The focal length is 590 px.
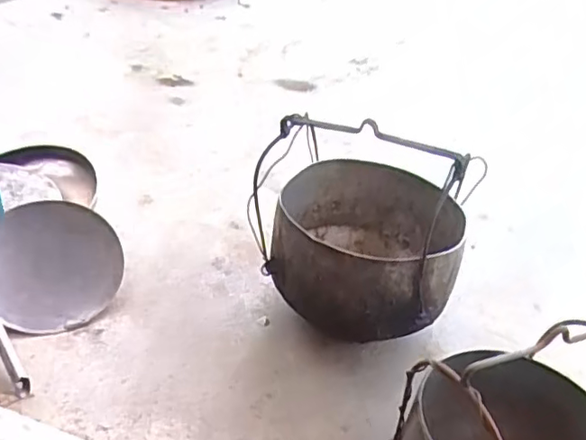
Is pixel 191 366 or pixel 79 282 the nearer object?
pixel 191 366

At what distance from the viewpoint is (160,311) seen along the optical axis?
3.143ft

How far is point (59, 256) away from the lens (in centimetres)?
96.6

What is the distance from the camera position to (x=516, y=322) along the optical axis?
100.4cm

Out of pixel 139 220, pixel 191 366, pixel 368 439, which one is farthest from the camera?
pixel 139 220

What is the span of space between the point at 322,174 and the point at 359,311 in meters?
0.287

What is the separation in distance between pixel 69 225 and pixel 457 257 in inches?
24.55

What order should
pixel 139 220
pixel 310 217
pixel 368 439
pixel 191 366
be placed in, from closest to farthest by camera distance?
1. pixel 368 439
2. pixel 191 366
3. pixel 310 217
4. pixel 139 220

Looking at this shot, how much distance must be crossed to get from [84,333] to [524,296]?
763mm

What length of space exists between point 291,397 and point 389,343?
191mm

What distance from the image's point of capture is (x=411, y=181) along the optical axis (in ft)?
3.541

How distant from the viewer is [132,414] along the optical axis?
769 millimetres

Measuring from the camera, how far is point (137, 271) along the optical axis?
3.435ft

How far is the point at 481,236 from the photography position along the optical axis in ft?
4.255

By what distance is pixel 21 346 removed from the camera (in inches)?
32.90

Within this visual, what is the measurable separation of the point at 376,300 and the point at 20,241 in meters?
0.591

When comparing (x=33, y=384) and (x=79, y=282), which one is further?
(x=79, y=282)

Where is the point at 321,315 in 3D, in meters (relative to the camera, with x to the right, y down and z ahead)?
(0.042, 0.139, 0.865)

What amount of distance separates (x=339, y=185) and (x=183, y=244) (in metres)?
0.378

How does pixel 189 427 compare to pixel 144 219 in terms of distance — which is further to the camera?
pixel 144 219

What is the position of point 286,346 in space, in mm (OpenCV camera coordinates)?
(-10, 194, 904)

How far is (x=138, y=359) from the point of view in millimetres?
859

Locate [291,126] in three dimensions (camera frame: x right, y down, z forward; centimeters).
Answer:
(-0.2, -14.3, 90.6)
